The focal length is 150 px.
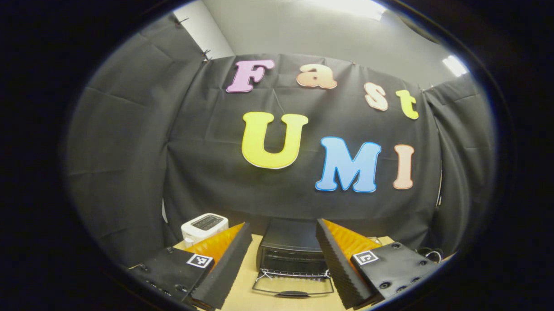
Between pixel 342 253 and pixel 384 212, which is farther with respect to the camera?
pixel 384 212

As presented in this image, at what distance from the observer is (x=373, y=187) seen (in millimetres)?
639

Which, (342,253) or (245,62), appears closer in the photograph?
(342,253)

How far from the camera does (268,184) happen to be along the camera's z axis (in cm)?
70.4

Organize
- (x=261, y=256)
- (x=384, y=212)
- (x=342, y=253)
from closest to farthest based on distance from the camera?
1. (x=342, y=253)
2. (x=261, y=256)
3. (x=384, y=212)

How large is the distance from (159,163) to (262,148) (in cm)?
67.4

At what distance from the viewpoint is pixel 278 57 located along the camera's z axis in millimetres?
846

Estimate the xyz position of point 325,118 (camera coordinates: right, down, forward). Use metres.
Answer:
(0.268, -0.235, 0.742)

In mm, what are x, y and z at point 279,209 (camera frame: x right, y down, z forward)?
(11, 317, 693)

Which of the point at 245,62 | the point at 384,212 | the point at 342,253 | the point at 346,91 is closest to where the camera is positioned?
the point at 342,253

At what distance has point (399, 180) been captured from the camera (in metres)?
0.62

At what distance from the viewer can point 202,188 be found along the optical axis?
0.75m

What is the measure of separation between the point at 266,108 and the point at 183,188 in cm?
76.5

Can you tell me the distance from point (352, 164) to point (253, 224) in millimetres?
655

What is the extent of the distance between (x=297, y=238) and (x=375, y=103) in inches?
38.02

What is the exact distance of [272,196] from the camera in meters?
0.70

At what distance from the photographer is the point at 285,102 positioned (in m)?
0.79

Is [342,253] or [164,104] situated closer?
[342,253]

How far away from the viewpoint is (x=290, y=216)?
2.252 ft

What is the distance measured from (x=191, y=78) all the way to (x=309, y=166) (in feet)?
3.83

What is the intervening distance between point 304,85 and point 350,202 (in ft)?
2.69

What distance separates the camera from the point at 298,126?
2.430 feet

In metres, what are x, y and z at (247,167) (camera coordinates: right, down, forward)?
(-0.152, 0.069, 0.720)
